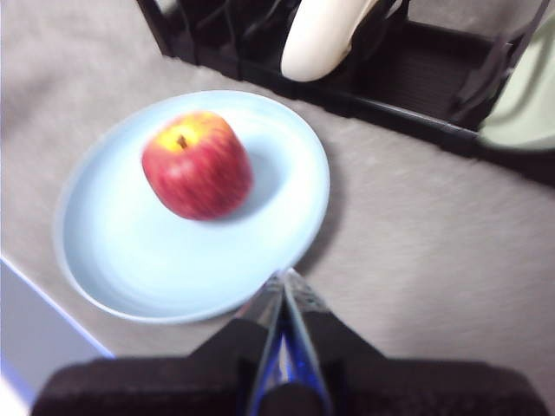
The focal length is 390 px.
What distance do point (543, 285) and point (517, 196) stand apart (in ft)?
0.213

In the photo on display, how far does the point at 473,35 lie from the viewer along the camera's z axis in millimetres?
333

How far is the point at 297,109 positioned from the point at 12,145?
0.273 m

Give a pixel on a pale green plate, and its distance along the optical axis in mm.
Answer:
(524,113), 282 mm

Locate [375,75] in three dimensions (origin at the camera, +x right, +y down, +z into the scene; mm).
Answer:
(79, -115, 342)

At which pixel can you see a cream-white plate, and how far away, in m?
(325,39), 0.241 m

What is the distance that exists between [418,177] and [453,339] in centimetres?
11.7

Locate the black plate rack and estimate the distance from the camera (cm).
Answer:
[408,83], 33.6 cm

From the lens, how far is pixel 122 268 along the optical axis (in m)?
0.277

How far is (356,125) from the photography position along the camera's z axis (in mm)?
326

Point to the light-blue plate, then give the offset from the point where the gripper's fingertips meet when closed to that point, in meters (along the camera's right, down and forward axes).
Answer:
(113, 260), offset (-0.122, 0.013, 0.147)

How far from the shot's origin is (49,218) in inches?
12.53

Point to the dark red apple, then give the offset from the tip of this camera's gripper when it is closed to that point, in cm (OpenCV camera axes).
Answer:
(197, 164), offset (-5.3, -5.2, 10.6)

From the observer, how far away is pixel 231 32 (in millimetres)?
338

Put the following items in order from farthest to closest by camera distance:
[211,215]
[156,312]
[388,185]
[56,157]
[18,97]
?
[18,97], [56,157], [388,185], [211,215], [156,312]

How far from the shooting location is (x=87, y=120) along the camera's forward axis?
376mm

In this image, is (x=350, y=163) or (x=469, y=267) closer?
(x=469, y=267)

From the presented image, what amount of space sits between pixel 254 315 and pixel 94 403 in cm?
4.8

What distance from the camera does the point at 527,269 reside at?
0.245 meters

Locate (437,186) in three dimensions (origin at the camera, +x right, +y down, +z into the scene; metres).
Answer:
(0.111, -0.015, 0.284)

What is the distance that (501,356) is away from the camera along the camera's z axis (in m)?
0.221

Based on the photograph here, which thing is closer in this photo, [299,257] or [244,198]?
[299,257]
